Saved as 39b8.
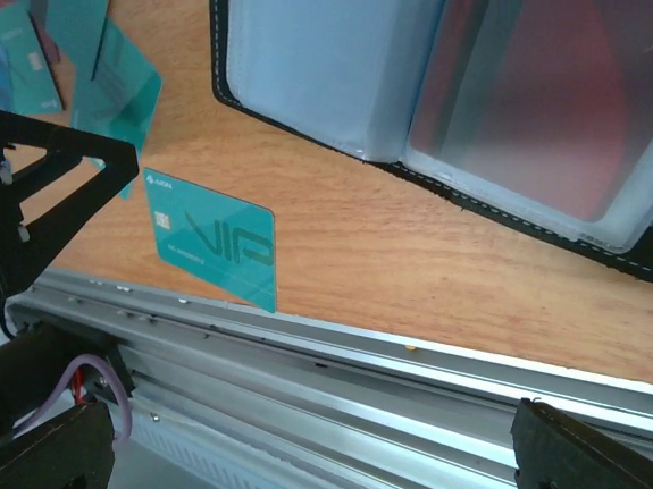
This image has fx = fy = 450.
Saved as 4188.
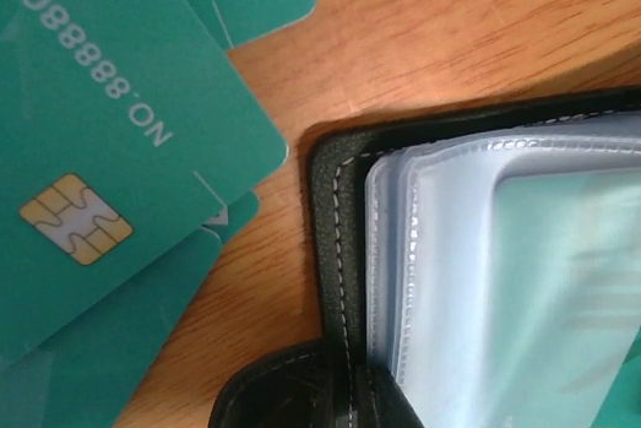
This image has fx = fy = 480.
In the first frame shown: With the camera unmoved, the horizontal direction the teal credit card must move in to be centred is right.
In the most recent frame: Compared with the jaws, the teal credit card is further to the left in the image.
